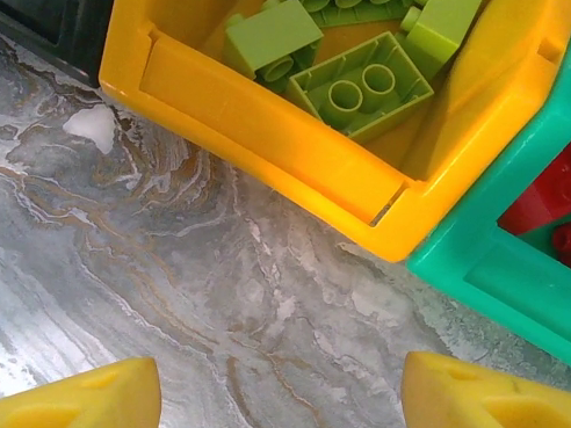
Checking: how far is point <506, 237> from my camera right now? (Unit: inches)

approximately 5.5 inches

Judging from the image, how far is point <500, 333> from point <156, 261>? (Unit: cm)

approximately 13.9 centimetres

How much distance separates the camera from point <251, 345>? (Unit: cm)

approximately 16.7 centimetres

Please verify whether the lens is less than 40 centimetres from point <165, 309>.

yep

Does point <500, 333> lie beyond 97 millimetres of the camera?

yep

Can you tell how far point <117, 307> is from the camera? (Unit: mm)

approximately 164 millimetres

